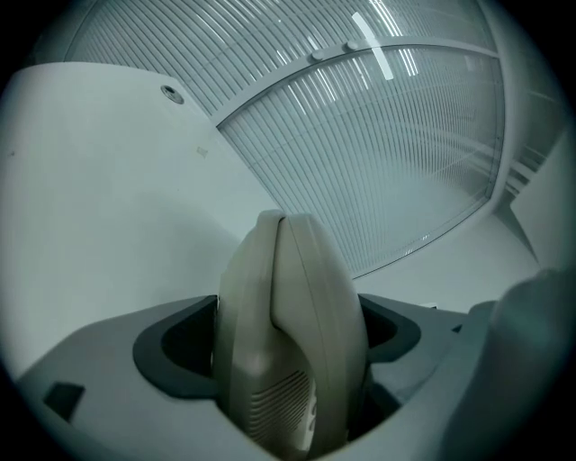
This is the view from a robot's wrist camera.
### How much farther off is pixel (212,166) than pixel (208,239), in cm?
It's 7.6cm farther away.

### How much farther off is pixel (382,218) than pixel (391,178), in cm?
It's 12.6cm farther away.

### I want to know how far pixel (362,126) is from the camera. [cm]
Around 34.4cm.

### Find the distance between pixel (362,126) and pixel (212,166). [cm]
Straight line: 45.4cm.

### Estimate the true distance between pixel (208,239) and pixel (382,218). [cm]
Close to 70.4cm.

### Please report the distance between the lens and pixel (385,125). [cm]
Close to 33.3cm.

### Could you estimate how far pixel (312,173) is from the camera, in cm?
The camera is 45.3cm from pixel (312,173).

